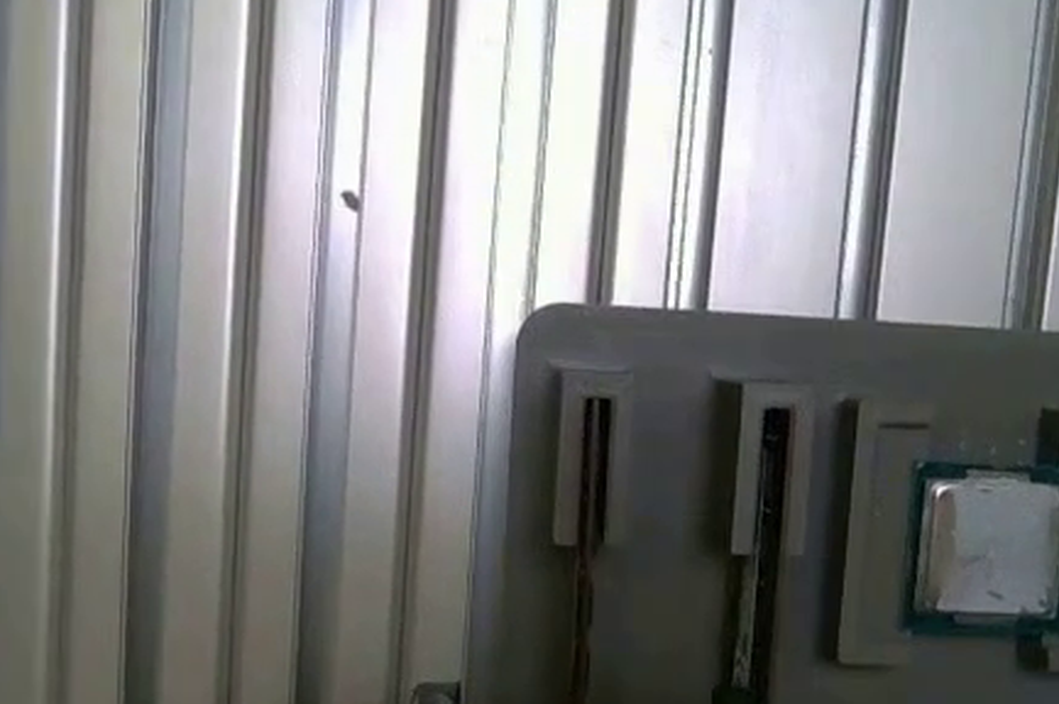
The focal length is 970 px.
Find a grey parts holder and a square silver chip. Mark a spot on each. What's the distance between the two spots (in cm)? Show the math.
Grey parts holder: pixel (730, 512), depth ~ 21.3 cm
Square silver chip: pixel (996, 524), depth ~ 20.4 cm
Gap across the image ~ 5.5 cm
Depth gap = 21.3 - 20.4 = 0.9 cm
Total distance = sqrt(gap across the image**2 + depth gap**2) = sqrt(5.5**2 + 0.9**2) = 5.6 cm
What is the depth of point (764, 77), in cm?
21.5
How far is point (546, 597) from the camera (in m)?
0.216
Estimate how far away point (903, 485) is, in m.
0.206
